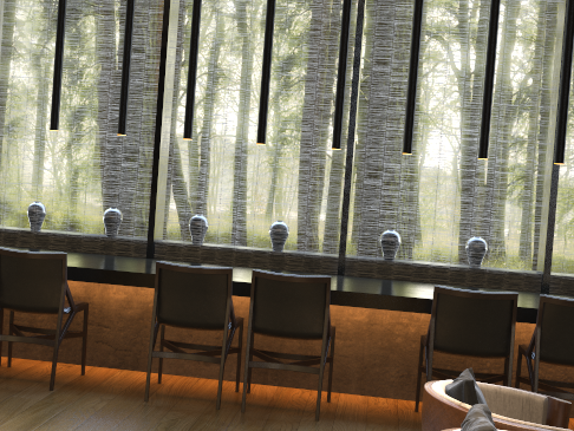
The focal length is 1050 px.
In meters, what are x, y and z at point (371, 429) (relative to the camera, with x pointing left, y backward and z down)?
(-0.47, -5.94, 1.20)

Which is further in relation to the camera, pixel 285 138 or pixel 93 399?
pixel 285 138

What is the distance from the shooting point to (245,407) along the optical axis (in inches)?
239

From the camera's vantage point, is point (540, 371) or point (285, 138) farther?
point (285, 138)

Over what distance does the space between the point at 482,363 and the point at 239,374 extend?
5.07ft

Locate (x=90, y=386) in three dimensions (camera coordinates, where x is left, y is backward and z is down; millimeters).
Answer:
(1212, -6374, 1057)

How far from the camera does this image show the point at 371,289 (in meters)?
6.71

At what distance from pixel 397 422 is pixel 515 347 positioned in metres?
1.05

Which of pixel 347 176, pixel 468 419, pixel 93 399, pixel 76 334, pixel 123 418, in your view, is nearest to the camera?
pixel 468 419

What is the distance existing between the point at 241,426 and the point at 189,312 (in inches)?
32.2

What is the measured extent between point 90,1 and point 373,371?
3709 millimetres

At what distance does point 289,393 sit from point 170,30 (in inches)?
123

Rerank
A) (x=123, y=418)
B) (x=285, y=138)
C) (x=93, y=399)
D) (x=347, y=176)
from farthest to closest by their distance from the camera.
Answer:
(x=285, y=138) > (x=347, y=176) > (x=93, y=399) > (x=123, y=418)

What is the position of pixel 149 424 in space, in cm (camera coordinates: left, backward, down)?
(74, -557, 112)

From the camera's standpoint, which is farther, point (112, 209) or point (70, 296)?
point (112, 209)

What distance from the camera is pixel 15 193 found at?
852 inches

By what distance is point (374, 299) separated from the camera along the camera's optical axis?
21.3ft

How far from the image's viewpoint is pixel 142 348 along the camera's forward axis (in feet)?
22.9

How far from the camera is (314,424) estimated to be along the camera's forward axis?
5926mm

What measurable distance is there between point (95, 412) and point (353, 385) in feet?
6.13

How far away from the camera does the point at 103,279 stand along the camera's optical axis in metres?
6.64

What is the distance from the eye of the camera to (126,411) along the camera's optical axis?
19.1 feet

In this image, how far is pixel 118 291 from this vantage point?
6980 mm
